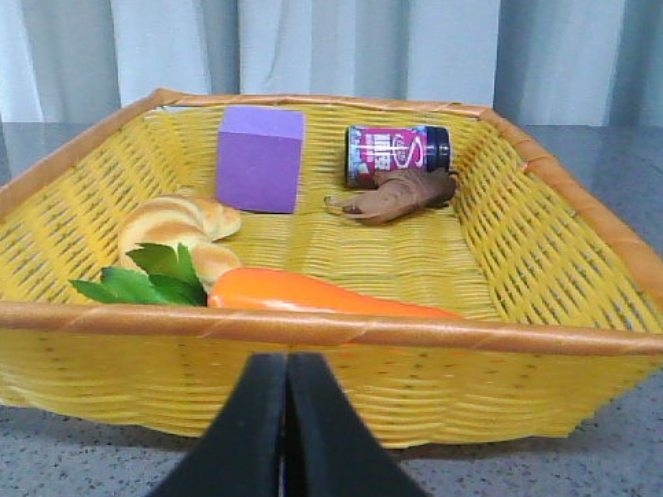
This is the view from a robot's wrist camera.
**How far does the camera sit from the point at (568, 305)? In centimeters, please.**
31.0

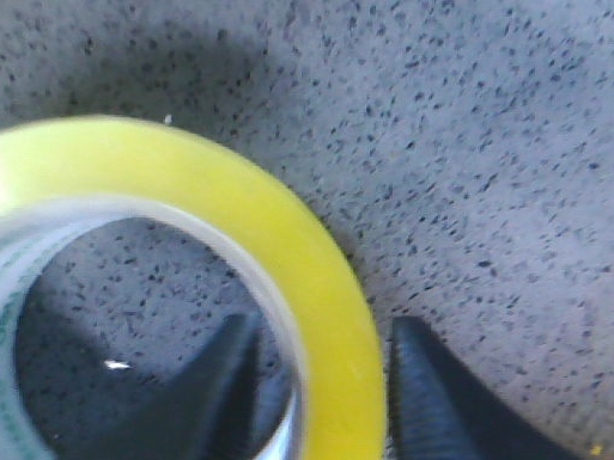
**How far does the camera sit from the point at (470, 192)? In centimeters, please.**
16.8

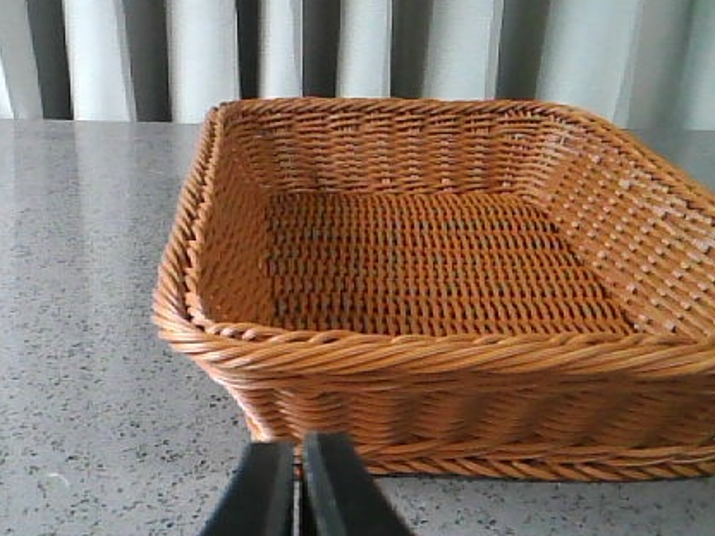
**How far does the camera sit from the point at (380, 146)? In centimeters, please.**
54.5

